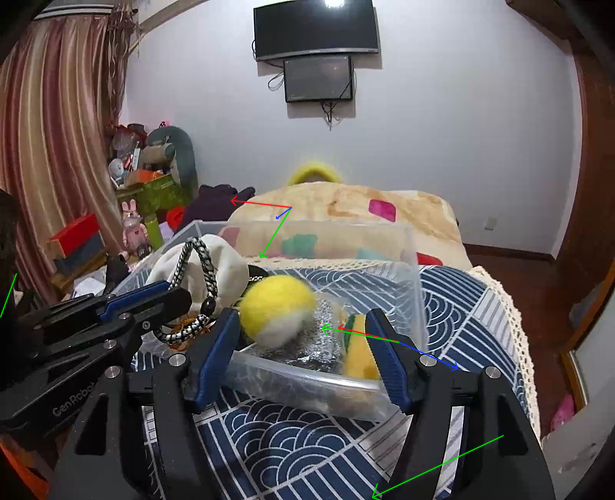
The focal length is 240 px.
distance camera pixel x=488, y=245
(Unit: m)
Looking through the camera, pixel x=488, y=245 is about 1.380 m away.
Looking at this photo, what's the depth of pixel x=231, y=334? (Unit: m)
The estimated depth of pixel x=231, y=334 from the camera is 0.101 m.
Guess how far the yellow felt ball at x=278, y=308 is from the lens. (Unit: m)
The range from the camera to the yellow felt ball at x=278, y=308 is 0.139 m.
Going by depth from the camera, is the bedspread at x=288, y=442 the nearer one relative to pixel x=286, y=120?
Yes
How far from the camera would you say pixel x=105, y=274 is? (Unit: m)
Pixel x=105, y=274 lies at roughly 0.725 m from the camera.
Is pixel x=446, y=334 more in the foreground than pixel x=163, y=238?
Yes
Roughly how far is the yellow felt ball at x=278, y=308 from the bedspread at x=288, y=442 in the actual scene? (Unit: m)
The distance from the yellow felt ball at x=278, y=308 to the bedspread at x=288, y=442 is 0.097 m.
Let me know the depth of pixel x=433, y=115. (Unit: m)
From where the picture was taken, pixel x=433, y=115 is about 1.064 m away.
